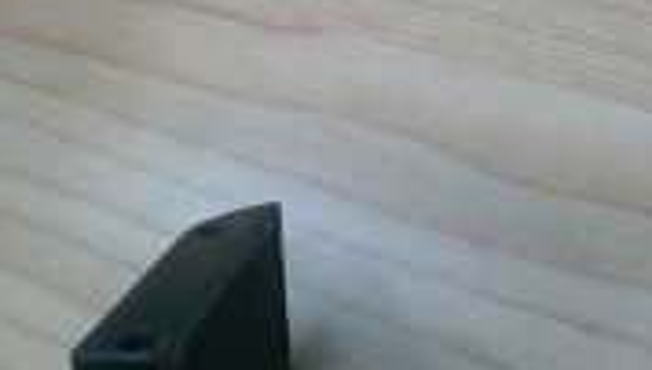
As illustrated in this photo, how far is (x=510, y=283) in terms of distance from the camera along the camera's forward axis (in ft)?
0.353

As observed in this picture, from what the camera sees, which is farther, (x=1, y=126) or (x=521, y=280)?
(x=1, y=126)

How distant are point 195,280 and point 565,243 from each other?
5.8 cm

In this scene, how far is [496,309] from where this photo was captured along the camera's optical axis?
106 mm

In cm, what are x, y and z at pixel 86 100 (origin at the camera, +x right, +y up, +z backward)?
(-3.7, 1.3, -13.6)

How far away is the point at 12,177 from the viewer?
0.424 feet

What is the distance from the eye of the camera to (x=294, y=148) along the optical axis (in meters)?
0.125

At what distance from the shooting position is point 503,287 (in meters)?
0.107

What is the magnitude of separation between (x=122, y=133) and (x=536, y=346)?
72mm

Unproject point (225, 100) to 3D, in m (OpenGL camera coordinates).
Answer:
(-0.015, 0.013, -0.132)

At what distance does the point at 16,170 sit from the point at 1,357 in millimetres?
31

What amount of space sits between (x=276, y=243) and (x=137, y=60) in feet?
0.208

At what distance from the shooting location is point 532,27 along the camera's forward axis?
13.2 cm

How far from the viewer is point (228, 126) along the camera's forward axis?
5.09 inches

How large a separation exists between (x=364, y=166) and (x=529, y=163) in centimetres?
2.5

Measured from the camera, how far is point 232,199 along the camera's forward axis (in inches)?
4.77

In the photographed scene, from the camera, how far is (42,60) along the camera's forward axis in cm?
14.2

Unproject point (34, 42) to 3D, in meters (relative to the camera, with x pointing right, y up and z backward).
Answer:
(-0.048, 0.024, -0.144)

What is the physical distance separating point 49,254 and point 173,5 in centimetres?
4.9
